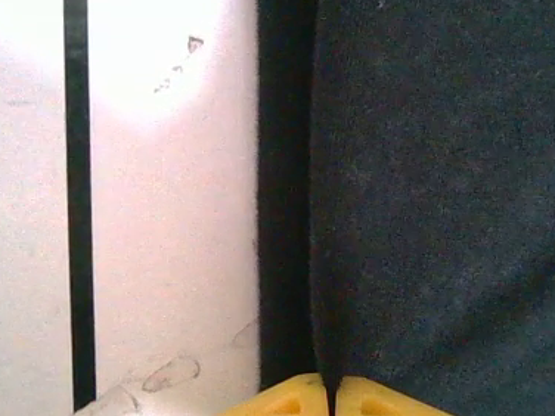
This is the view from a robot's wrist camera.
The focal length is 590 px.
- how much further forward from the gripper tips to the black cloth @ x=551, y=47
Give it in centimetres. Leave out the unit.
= 5.5
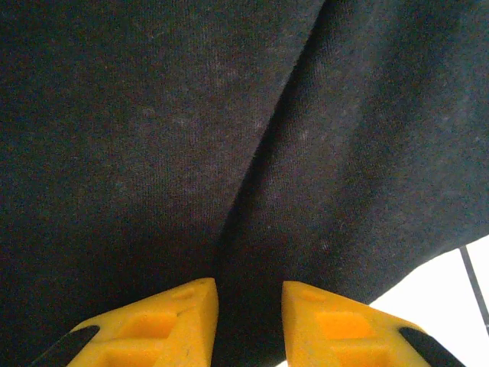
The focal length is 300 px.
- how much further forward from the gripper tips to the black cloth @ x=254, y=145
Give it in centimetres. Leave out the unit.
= 1.5
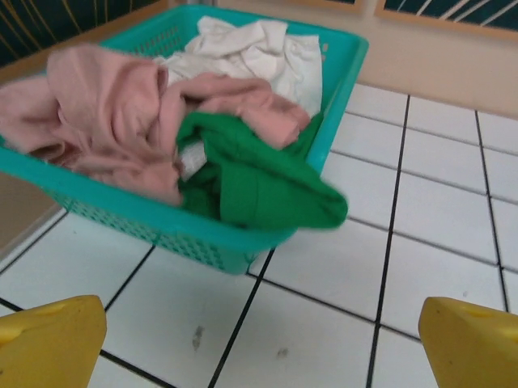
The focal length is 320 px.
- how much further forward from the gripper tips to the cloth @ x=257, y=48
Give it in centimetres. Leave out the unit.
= 37.1
